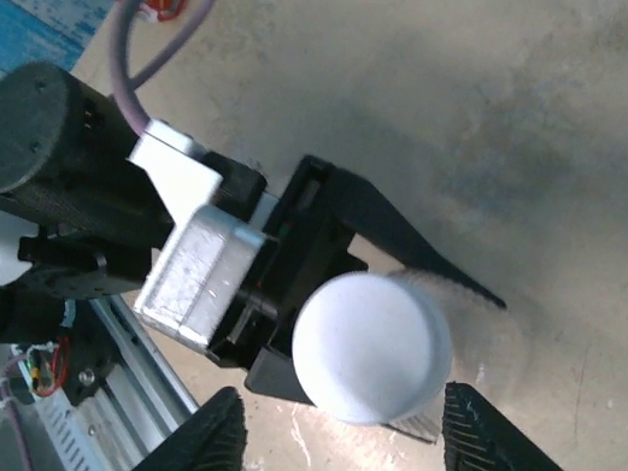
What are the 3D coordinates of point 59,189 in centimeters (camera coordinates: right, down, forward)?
(-9.9, -1.8, 18.8)

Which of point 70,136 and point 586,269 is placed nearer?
point 70,136

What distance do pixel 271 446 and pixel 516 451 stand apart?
0.320m

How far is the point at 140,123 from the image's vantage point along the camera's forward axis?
159 millimetres

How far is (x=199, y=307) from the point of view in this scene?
0.140 meters

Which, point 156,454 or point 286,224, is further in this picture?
point 286,224

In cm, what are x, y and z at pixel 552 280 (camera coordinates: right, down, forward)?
(14.8, 2.8, 28.3)

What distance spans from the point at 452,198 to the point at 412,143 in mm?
55

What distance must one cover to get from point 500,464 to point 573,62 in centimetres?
32.5

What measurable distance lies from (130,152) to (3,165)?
45 mm

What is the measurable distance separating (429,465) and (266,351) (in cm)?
16.8

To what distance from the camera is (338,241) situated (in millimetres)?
214

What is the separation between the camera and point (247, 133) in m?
0.440

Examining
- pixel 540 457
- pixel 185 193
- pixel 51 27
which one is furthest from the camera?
pixel 51 27

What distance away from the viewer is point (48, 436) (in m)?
0.473

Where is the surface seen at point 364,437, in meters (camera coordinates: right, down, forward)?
(0.035, 0.138, 0.317)

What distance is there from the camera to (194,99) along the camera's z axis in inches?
19.23

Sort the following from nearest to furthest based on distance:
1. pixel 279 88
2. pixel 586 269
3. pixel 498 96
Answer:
pixel 586 269, pixel 498 96, pixel 279 88

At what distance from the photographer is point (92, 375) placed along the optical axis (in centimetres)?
45.0

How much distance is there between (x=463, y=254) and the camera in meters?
0.315

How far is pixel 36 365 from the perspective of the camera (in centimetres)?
49.2

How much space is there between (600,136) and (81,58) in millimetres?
593
